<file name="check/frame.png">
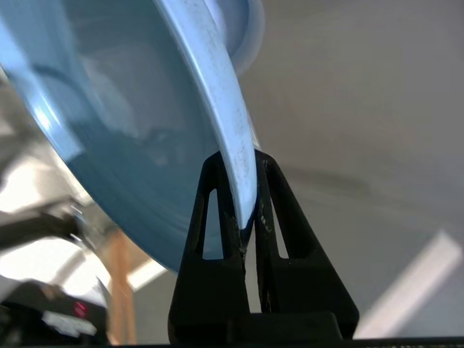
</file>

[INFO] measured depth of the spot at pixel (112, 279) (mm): 337
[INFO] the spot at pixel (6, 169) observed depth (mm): 727
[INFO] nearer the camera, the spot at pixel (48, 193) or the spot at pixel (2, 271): spot at pixel (2, 271)
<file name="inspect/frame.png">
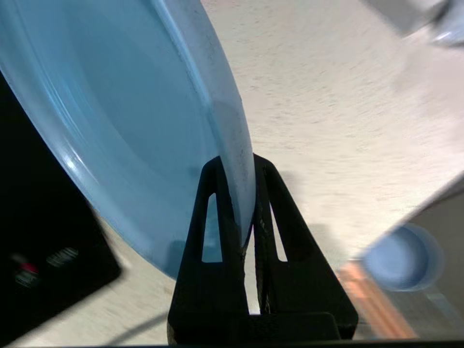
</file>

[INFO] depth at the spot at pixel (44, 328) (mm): 247
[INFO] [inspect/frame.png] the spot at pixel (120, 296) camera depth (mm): 263
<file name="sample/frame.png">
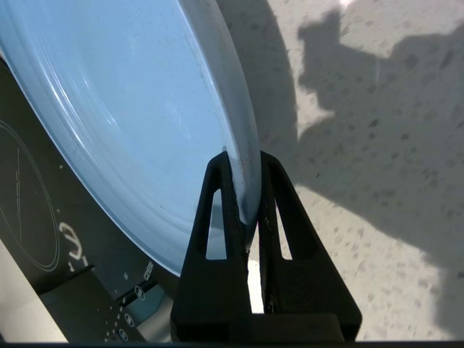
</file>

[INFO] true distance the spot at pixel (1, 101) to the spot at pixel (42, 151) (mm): 96
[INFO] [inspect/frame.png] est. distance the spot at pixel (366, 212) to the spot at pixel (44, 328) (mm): 298
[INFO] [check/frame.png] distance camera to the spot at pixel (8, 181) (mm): 732
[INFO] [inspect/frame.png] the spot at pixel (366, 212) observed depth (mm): 301
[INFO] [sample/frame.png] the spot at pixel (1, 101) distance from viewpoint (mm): 343
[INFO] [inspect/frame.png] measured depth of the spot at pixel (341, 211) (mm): 301
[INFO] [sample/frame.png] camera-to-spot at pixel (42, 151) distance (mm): 310
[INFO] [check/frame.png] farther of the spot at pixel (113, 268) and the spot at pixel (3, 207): spot at pixel (3, 207)
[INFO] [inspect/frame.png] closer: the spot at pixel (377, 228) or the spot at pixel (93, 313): spot at pixel (93, 313)
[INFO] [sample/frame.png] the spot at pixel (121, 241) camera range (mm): 257
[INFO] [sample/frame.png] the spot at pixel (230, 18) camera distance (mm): 150
